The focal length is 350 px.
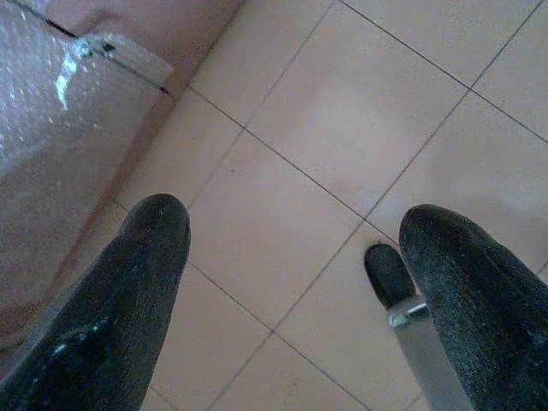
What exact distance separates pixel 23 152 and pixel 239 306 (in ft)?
1.54

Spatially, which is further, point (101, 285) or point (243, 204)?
point (243, 204)

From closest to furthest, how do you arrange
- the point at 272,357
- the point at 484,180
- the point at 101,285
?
the point at 101,285 → the point at 484,180 → the point at 272,357

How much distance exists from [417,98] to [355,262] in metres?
0.32

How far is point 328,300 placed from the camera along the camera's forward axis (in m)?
0.68

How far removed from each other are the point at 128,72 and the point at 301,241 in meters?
0.42

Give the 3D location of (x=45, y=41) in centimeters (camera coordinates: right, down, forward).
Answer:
(-22.9, -16.2, 34.4)

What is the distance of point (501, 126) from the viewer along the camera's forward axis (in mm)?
591

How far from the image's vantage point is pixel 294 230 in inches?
27.27

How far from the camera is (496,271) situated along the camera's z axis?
6.8cm

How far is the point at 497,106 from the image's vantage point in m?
0.59

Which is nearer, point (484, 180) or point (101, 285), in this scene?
point (101, 285)

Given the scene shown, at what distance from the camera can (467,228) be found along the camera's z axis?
0.273 ft

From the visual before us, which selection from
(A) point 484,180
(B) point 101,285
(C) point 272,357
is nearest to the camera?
(B) point 101,285

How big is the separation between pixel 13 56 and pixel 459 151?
25.03 inches

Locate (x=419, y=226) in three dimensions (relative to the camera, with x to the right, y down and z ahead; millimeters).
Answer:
(38, 6, 94)

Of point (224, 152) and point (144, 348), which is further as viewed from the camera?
point (224, 152)

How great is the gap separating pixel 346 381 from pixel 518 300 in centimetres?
71.8

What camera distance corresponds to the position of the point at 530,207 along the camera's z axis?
23.27 inches

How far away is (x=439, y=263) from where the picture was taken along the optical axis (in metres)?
0.08

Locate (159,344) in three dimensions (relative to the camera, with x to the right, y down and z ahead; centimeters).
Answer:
(-2.7, 3.2, 8.0)

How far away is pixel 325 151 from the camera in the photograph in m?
0.66

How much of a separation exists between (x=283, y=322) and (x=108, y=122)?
488 millimetres
